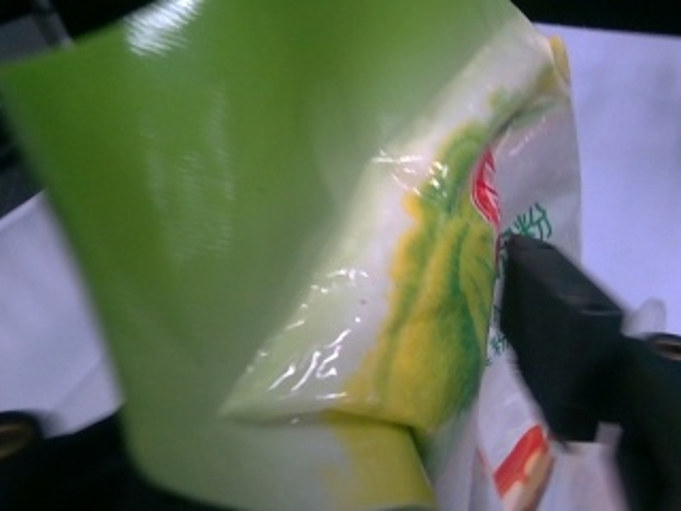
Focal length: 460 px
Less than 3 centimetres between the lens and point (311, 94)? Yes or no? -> No.
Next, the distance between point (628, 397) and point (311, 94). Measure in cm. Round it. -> 6 centimetres.
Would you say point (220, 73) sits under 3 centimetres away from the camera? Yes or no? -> No.
